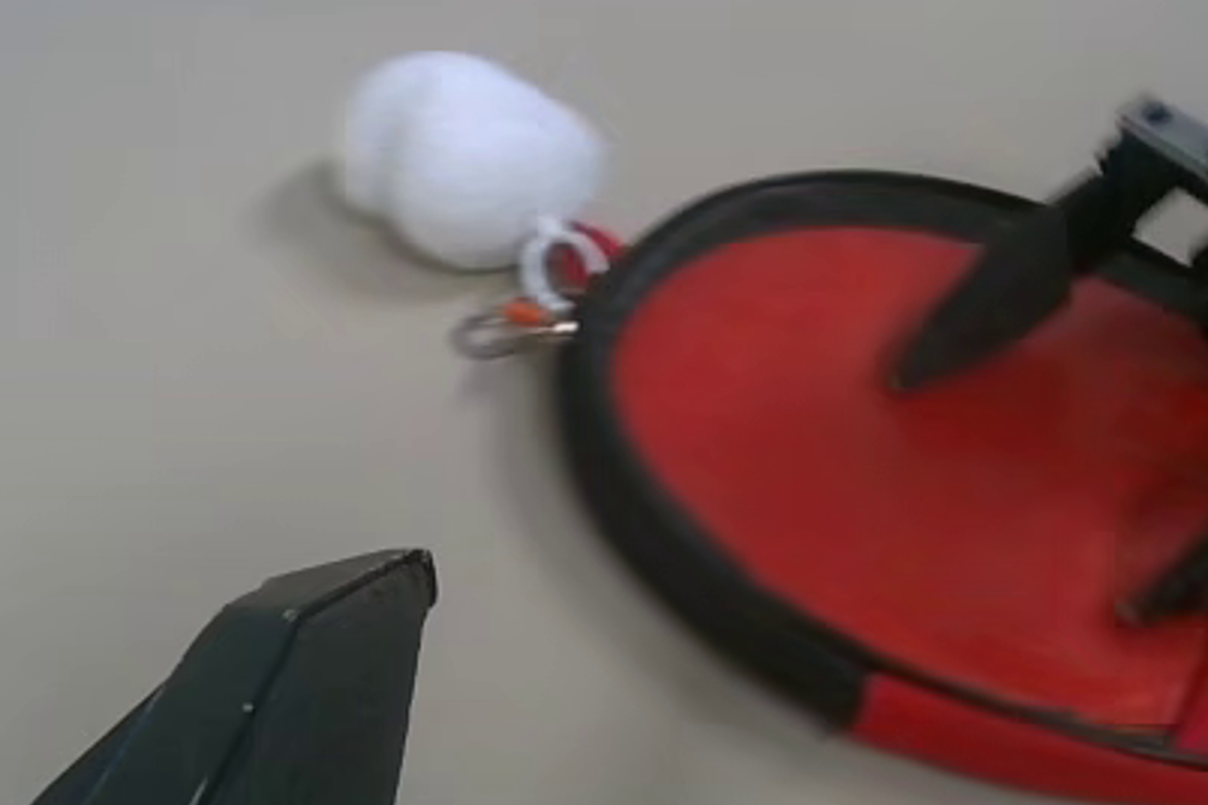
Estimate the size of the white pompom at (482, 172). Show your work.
True span ≈ 5.7 cm
Edges: (352, 94), (559, 218)
Span in pixels = sqrt((559 - 352)^2 + (218 - 94)^2) = 241 px
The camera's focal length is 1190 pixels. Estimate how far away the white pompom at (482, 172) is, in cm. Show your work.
Distance = focal length * true span / span in pixels = 1190 * 5.7 / 241 = 28.1 cm
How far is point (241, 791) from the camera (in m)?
0.065
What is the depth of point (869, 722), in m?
0.207
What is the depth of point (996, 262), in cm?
26.6
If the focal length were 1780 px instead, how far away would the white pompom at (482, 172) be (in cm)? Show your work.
Distance = focal length * true span / span in pixels = 1780 * 5.7 / 241 = 42.1 cm
